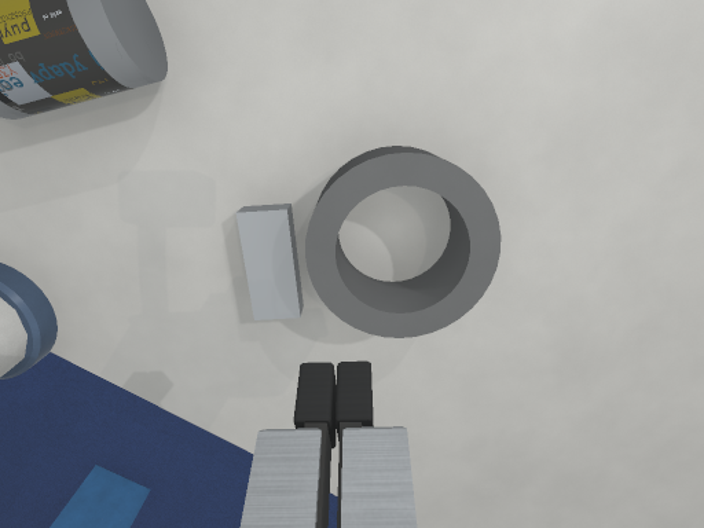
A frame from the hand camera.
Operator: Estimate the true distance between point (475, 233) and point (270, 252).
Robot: 12.6 cm
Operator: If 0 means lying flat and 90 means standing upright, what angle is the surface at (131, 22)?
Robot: 90°
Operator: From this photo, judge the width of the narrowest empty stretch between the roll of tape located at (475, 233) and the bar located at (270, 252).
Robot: 1.2 cm
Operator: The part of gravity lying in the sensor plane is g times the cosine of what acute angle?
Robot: 69°
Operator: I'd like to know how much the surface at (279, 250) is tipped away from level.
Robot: 0°
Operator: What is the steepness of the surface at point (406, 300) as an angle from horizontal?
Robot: 90°
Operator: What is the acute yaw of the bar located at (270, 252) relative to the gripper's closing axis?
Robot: 89°
